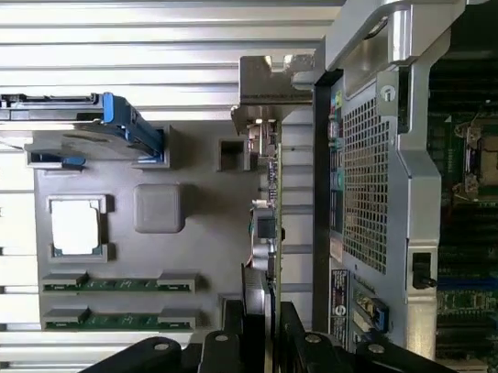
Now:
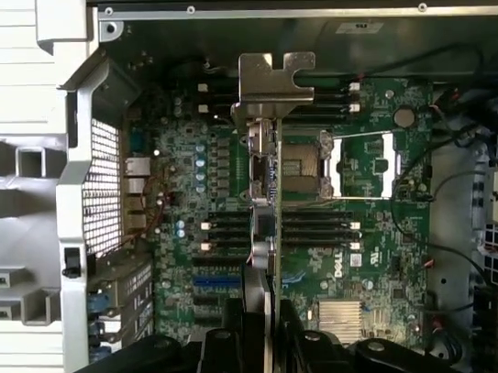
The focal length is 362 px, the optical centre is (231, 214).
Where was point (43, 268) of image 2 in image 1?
[216, 273]
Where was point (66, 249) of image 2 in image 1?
[415, 255]
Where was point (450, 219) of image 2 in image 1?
out of view
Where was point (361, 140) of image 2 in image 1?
out of view
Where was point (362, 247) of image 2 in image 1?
out of view
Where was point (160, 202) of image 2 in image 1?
hidden
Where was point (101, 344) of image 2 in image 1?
hidden
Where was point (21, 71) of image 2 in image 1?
[196, 50]
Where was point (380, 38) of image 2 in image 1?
out of view
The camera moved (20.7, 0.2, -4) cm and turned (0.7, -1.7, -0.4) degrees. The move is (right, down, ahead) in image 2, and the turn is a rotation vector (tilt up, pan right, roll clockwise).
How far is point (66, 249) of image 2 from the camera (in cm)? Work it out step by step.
Same point in image 1: (415, 255)
Lens distortion: small
Without the rotation = (415, 255) rotated by (-0.7, 1.7, 0.4) degrees = (429, 262)
Parallax in x = 429 − 66 = 363 px
Pixels from centre = 429 − 231 = 198 px
Depth = (focal length × move right − pixels from centre × move ahead) / parallax = (362 × 20.7 − 198 × (-4)) / 363 = (7493.4 − (-792)) / 363 = 8285.4 / 363 = 22.8 cm
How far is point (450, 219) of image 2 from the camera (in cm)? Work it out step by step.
Same point in image 1: out of view, so can't triangulate
Estimated depth ≈ 37.8 cm
